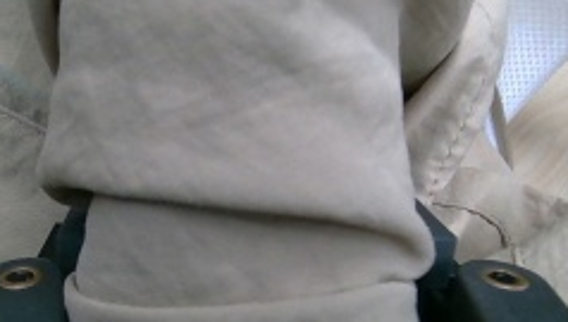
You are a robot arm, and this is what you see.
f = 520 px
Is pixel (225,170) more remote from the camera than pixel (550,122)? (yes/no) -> No
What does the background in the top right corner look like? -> It is a pale bluish-white surface with a pattern of small dots.
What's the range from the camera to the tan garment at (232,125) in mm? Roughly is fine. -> 63 mm
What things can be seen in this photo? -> The photo shows folded beige fabric with stitched seams, dark gripper parts with metal fasteners, and a bit of a pale, dotted surface.
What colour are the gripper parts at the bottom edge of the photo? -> The gripper parts are dark, close to black.
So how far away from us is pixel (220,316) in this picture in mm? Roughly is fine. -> 59 mm
